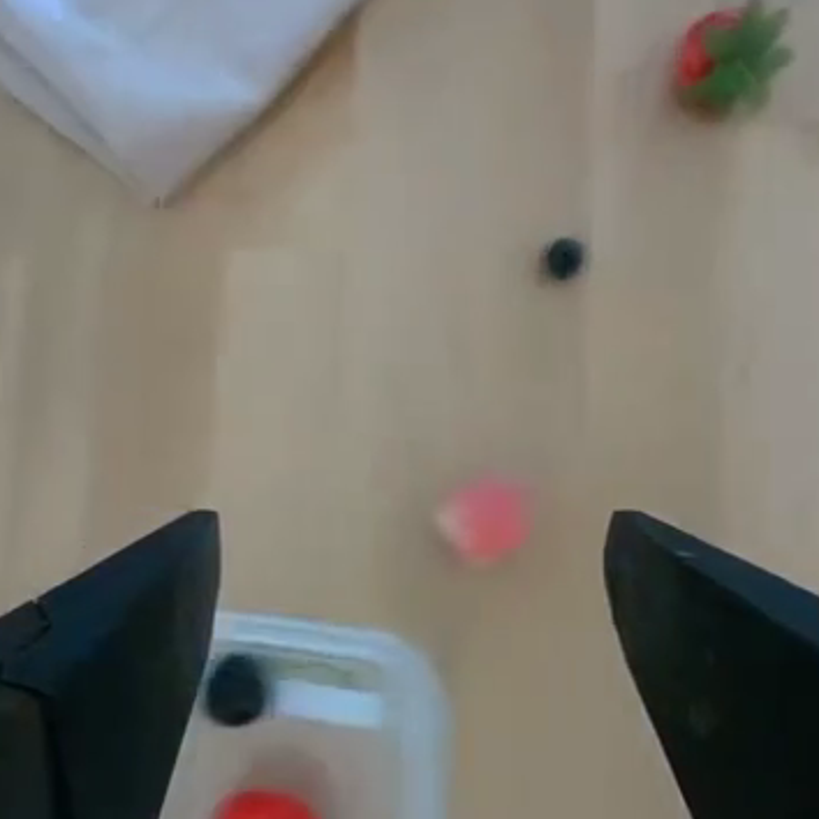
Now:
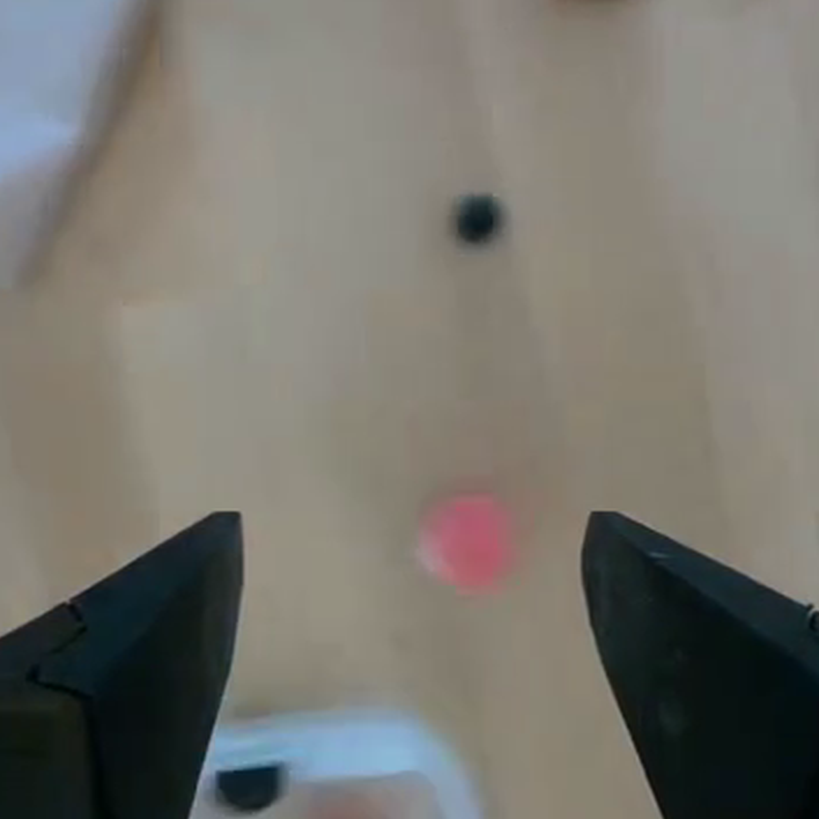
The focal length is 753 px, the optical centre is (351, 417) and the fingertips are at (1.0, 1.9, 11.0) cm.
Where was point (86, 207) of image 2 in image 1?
[239, 162]
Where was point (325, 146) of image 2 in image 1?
[451, 171]
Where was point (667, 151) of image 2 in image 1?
[731, 250]
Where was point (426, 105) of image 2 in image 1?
[543, 162]
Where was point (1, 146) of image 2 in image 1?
[192, 89]
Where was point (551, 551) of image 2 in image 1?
[562, 546]
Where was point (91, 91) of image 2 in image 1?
[277, 71]
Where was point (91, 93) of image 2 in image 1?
[276, 73]
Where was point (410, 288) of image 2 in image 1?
[491, 302]
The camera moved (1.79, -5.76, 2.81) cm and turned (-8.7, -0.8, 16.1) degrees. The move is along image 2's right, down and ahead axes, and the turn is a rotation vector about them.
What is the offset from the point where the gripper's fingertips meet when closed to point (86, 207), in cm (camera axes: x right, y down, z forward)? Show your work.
Same point in image 1: (239, 162)
Lens distortion: small
With the camera's turn undone = (239, 162) rotated by (8.7, 0.8, -16.1) degrees = (156, 72)
Parallax in y = 72 - 207 = -135 px
Pixels from centre = 72 - 417 = -345 px
Depth = (focal length × move down - pixels from centre × move ahead) / parallax = (753 × (-5.76) - (-345) × 2.81) / (-135) = (-4337.28 - (-969.45)) / (-135) = -3367.83 / (-135) = 24.9 cm
Right of the camera = (x - centre x) × depth / focal length = (86 - 351) × 24.9 / 753 = -8.8 cm
Down from the camera = (y - centre y) × depth / focal length = (207 - 417) × 24.9 / 753 = -6.9 cm
Offset = (right, down, depth) - fingertips = (-8.8, -6.9, 24.9) - (1.0, 1.9, 11.0) = (-9.8, -8.8, 13.9) cm
Between the fingers? no
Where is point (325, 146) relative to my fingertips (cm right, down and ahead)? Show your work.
Same point in image 1: (451, 171)
Lens distortion: small
With the camera's turn undone = (451, 171) rotated by (8.7, 0.8, -16.1) degrees = (375, 16)
Parallax in y = 16 - 146 = -130 px
Pixels from centre = 16 - 417 = -401 px
Depth = (focal length × move down - pixels from centre × move ahead) / parallax = (753 × (-5.76) - (-401) × 2.81) / (-130) = (-4337.28 - (-1126.81)) / (-130) = -3210.47 / (-130) = 24.7 cm
Right of the camera = (x - centre x) × depth / focal length = (325 - 351) × 24.7 / 753 = -0.9 cm
Down from the camera = (y - centre y) × depth / focal length = (146 - 417) × 24.7 / 753 = -8.9 cm
Offset = (right, down, depth) - fingertips = (-0.9, -8.9, 24.7) - (1.0, 1.9, 11.0) = (-1.9, -10.8, 13.7) cm
Between the fingers? no
